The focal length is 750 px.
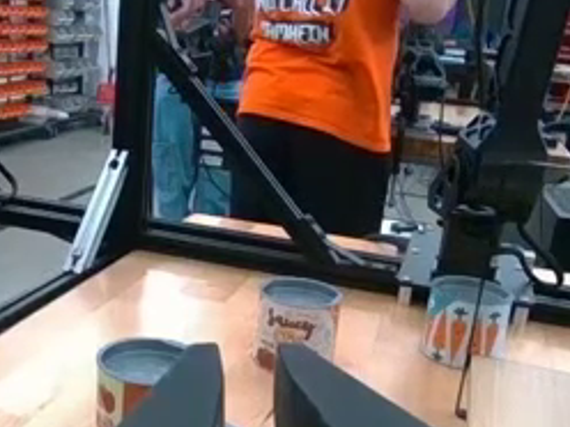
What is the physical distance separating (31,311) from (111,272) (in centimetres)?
13.2

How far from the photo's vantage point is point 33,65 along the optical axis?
494.5 cm

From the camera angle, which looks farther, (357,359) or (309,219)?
(309,219)

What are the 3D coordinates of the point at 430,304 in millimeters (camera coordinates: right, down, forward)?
(117, 75, 621)

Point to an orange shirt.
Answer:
[325, 19]

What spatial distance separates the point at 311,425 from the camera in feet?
0.278

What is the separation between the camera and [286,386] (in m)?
0.094

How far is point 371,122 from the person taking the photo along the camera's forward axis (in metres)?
1.388

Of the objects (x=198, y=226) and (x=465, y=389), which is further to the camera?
(x=198, y=226)

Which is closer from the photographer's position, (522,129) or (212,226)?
(522,129)

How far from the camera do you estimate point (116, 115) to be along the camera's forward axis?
0.781m

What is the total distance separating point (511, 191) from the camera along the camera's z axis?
68.2cm

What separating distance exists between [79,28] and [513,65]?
509.9 cm

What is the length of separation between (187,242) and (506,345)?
34.3 centimetres

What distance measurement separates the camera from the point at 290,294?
0.592 m

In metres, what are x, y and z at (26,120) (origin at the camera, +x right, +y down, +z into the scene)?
(-1.773, -0.641, 4.906)

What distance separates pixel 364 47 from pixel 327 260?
0.692 m

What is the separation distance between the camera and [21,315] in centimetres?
59.7
